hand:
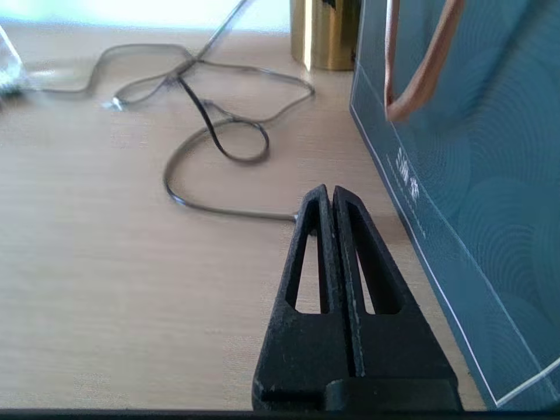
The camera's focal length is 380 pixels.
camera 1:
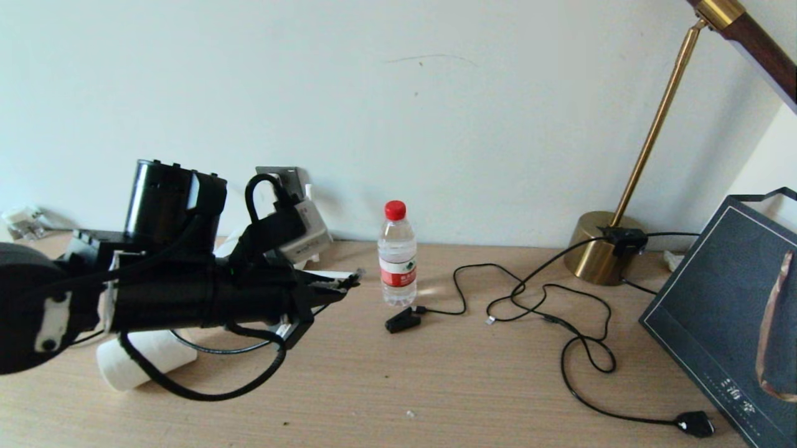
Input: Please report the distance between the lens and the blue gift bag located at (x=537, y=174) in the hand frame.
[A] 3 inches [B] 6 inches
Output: B
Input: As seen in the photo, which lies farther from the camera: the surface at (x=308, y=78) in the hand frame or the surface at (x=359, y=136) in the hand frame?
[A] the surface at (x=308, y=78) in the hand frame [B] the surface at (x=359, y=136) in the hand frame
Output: A
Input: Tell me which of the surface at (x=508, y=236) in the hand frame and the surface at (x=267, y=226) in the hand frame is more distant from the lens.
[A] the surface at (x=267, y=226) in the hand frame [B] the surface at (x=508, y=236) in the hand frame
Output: A
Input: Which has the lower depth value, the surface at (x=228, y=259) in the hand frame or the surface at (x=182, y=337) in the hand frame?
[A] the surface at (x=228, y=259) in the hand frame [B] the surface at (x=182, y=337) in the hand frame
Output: B
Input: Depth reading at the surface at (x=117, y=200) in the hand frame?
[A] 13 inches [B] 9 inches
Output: A
